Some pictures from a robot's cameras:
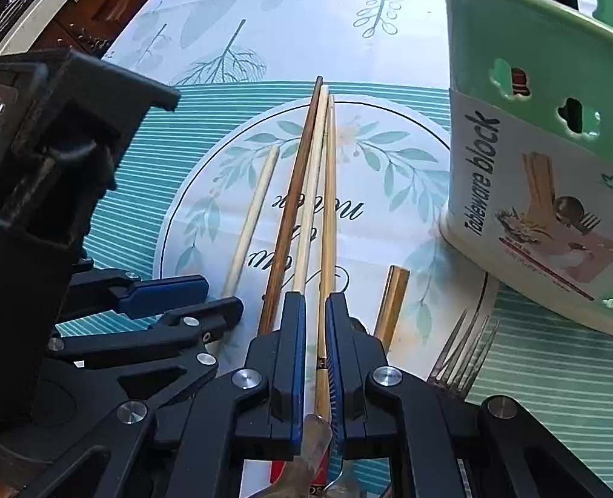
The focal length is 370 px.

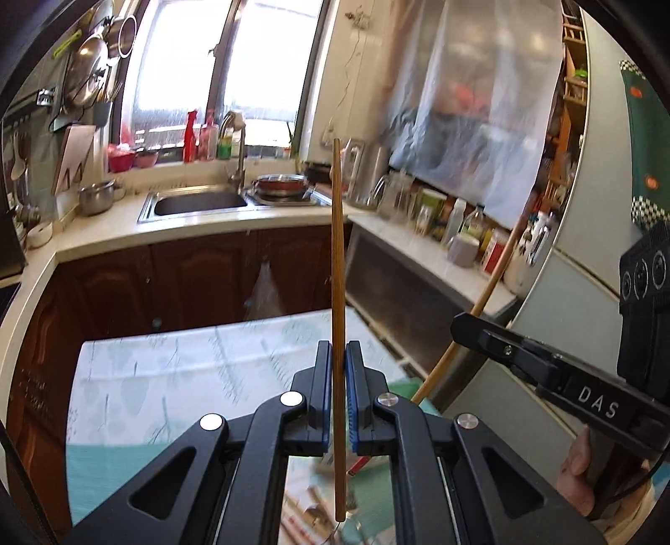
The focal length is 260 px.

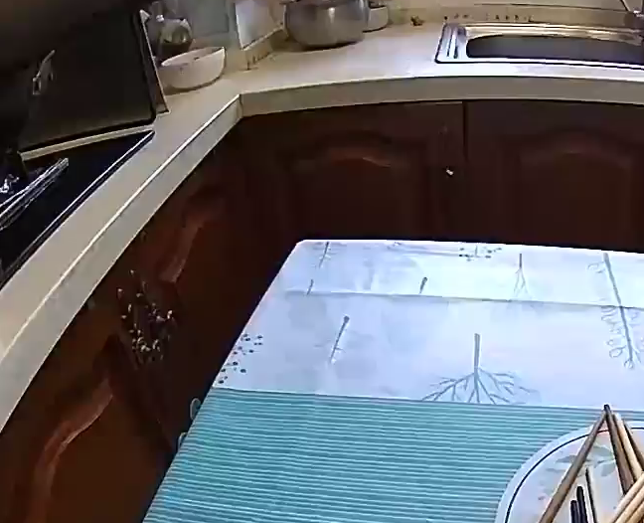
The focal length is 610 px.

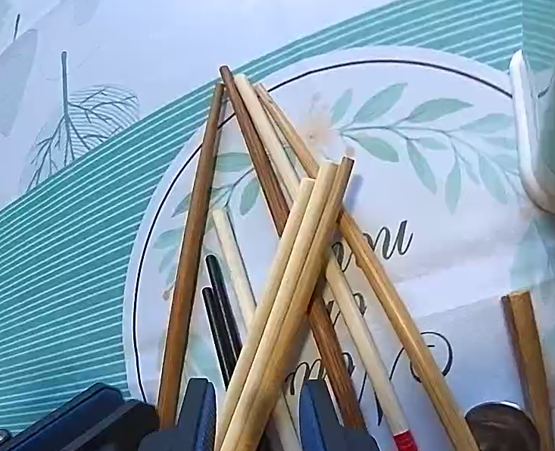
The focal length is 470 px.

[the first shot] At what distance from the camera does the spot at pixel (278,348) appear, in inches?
3.8 inches.
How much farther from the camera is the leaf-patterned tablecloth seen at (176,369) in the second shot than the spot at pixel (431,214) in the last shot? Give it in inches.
8.3 inches.
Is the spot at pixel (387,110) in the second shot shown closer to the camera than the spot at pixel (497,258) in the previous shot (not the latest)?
No.
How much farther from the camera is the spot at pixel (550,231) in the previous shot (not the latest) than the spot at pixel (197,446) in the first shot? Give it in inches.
36.5 inches.
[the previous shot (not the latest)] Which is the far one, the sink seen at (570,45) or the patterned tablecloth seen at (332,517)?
The sink.
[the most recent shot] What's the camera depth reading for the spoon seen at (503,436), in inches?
6.1 inches.
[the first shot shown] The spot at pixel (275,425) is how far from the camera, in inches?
2.9 inches.
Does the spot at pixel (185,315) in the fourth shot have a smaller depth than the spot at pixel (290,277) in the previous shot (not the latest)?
Yes.
